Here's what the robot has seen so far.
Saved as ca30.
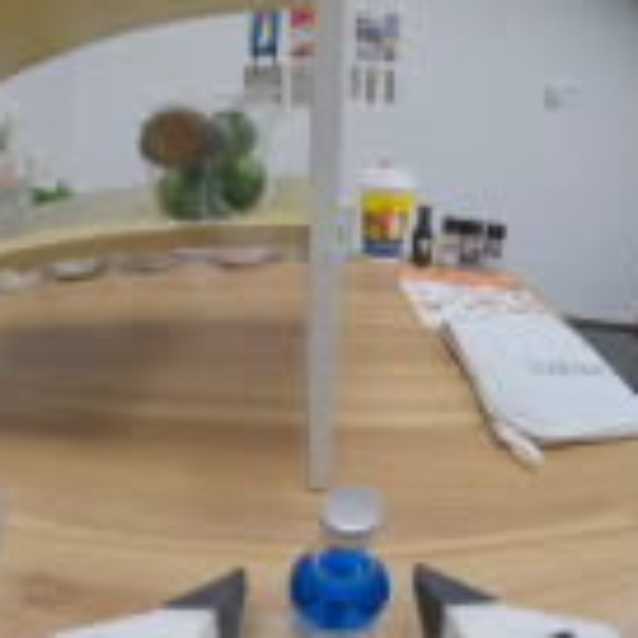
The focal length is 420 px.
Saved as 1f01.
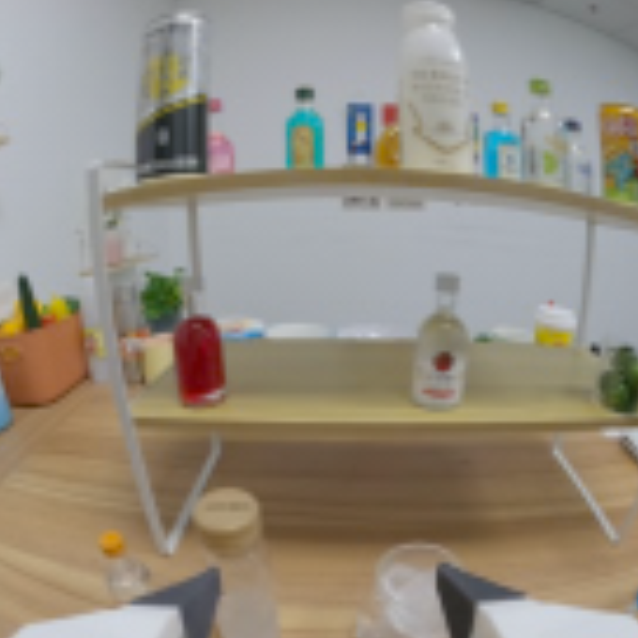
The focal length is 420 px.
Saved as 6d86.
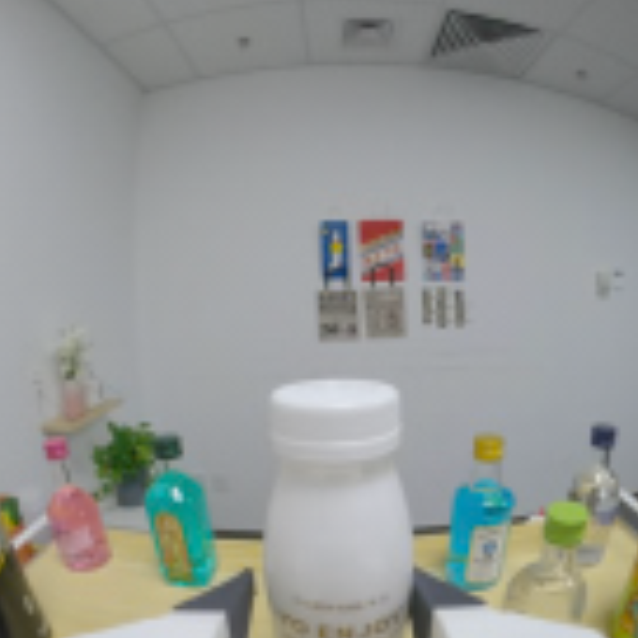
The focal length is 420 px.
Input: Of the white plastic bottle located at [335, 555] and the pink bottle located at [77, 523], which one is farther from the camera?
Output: the pink bottle
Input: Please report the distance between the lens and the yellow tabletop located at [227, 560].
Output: approx. 25.2 centimeters
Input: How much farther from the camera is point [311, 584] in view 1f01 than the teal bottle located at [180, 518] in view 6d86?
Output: 9.3 centimeters
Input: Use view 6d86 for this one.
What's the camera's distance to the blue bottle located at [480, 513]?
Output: approx. 20.1 centimeters
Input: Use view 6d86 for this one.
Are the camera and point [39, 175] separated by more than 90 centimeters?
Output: yes
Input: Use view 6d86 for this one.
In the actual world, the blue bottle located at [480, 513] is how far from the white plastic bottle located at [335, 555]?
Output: approx. 13.9 centimeters
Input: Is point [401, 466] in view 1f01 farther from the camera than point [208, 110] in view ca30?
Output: yes
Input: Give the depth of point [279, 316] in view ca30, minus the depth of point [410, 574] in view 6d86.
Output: 34.7 centimeters
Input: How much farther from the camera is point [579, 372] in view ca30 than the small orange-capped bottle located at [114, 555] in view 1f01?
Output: 11.1 centimeters
